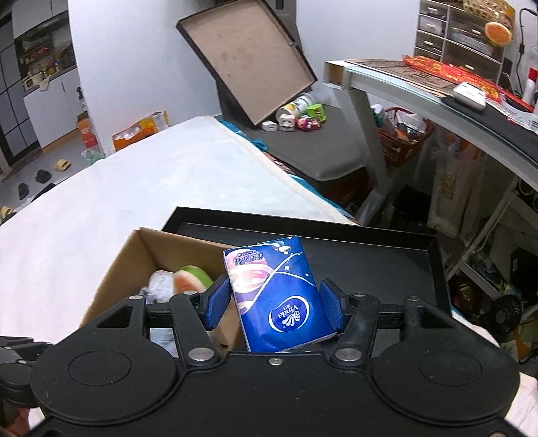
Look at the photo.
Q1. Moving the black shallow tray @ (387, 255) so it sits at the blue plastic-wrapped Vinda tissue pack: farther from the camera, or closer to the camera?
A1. closer

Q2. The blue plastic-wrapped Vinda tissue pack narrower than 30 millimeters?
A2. no

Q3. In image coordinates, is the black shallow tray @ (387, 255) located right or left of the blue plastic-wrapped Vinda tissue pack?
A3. right

